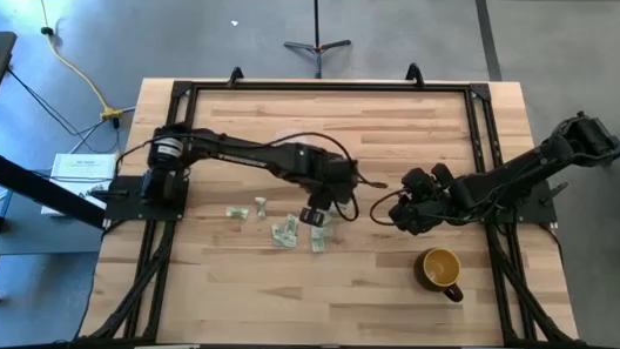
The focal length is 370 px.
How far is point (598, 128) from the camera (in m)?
0.69
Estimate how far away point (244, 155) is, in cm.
69.9
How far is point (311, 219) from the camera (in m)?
0.87
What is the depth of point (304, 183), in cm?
75.6
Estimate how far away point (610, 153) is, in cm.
67.5
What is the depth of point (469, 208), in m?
0.73
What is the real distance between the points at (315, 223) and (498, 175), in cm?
40.1
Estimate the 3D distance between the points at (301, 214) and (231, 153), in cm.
26.7
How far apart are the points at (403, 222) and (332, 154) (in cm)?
23.1
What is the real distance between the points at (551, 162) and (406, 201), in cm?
33.0
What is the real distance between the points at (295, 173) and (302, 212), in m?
0.18
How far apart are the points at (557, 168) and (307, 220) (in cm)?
54.4
